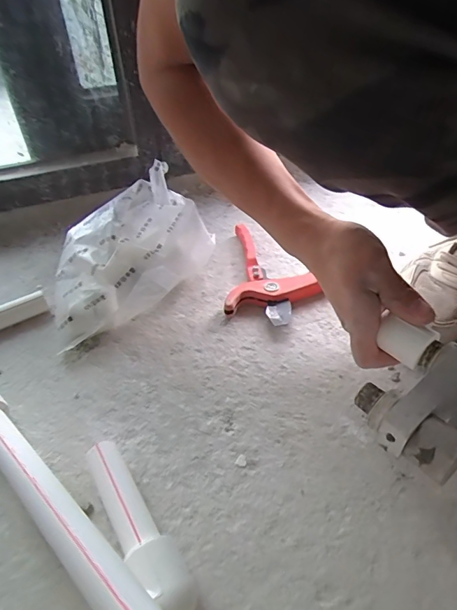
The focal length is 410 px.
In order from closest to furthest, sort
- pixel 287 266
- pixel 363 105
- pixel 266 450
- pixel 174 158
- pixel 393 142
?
pixel 363 105, pixel 393 142, pixel 266 450, pixel 287 266, pixel 174 158

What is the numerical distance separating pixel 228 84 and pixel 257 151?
0.586ft

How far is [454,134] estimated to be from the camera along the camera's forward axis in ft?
0.705

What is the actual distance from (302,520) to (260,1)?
12.40 inches

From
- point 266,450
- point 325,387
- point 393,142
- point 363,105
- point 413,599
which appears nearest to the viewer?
point 363,105

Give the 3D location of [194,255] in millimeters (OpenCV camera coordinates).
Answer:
(-38, -56, 459)

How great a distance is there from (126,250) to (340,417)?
0.879 feet

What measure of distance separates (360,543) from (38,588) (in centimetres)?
22.4

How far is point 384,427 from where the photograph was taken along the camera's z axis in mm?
263

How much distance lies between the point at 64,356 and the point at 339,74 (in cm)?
36.3

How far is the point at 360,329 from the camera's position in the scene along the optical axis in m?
0.336

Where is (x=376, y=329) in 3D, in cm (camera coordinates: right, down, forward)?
(12.2, 2.0, 33.6)

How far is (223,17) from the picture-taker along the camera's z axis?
0.172 metres

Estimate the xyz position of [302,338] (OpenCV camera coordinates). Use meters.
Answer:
(0.079, 0.036, 0.436)

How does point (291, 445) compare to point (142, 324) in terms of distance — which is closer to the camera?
point (291, 445)

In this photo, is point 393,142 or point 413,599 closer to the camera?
point 393,142

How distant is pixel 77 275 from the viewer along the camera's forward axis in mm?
443

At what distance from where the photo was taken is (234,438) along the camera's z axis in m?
0.350

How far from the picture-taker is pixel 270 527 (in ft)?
0.976

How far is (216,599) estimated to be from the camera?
266 millimetres

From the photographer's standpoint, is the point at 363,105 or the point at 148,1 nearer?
the point at 363,105

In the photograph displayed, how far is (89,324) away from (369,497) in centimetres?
30.2

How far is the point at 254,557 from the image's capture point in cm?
28.3
